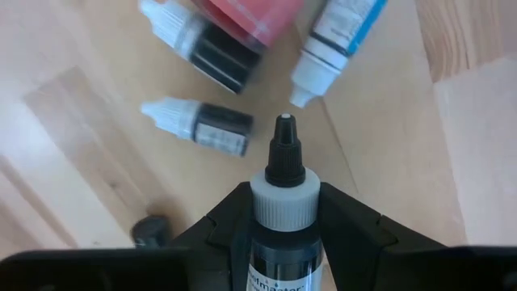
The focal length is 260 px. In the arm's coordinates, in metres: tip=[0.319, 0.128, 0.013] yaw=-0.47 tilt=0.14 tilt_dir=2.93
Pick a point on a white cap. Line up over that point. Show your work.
White cap: at (280, 202)
Going straight down, the gripper lands at: (284, 192)
Error right in the image ≈ -0.001 m
Error up in the image ≈ 0.006 m (measured in the arm's xy plane; from this camera angle, the point appears below the landing spot)
Image right, in the arm's axes = (cos(yaw), sin(yaw)) = (cos(-0.47), sin(-0.47)) = (0.892, -0.453)
Image up, in the arm's axes = (-sin(yaw), cos(yaw)) = (0.453, 0.892)
Move = error right × image right + error up × image up = -0.001 × (0.892, -0.453) + 0.006 × (0.453, 0.892) = (0.002, 0.006) m
New position = tip + move = (0.319, 0.128) + (0.002, 0.006) = (0.321, 0.134) m
Length of the move = √(0.002² + 0.006²) = 0.006 m
Already lined up (within 0.02 m)? 0.006 < 0.02, so yes
